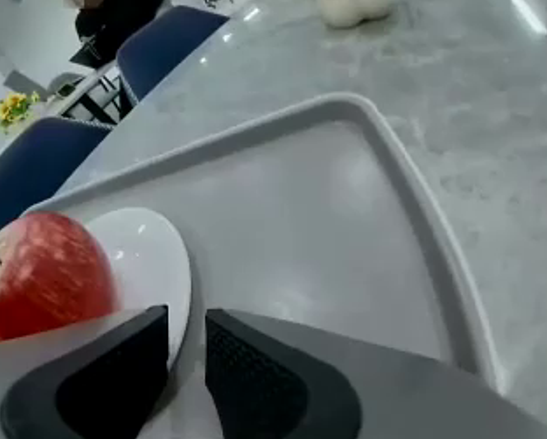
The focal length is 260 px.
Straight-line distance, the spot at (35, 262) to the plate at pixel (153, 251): 0.074 metres.
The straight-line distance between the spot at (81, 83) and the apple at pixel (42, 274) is 1.258 metres.
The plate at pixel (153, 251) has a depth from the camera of 0.153 metres.
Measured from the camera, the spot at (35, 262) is 0.083 metres away.
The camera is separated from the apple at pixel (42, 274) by 0.083 metres.
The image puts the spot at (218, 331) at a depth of 0.096 metres.
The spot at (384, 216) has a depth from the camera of 0.135 metres.
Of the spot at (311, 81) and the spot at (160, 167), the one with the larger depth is the spot at (311, 81).
